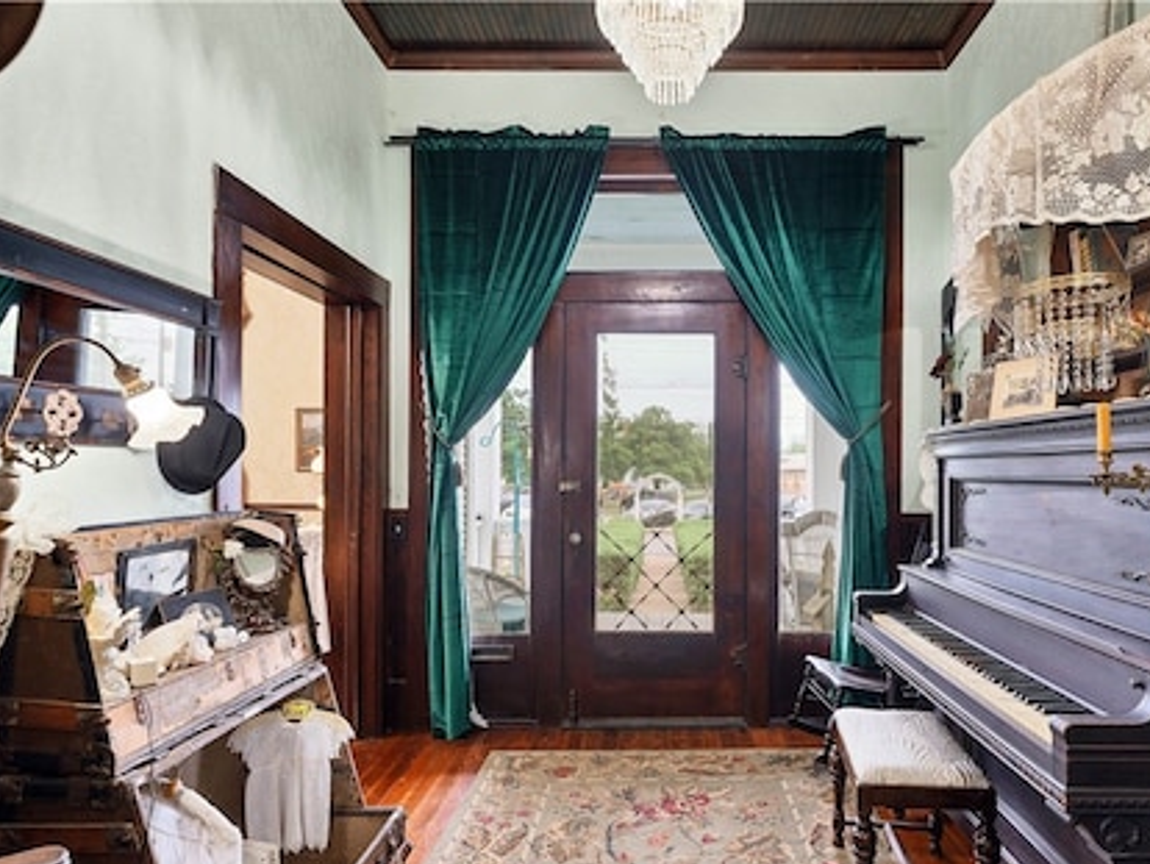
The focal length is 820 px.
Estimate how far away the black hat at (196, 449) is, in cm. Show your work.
Edge pixels: (166, 483), (241, 419)
Physical size ≈ 28.0 cm
Size in the image = √((241 - 166)² + (483 - 419)²) = 99 px
Distance from the camera = focal length × physical size / size in the image = 820 × 28.0 / 99 = 231.9 cm
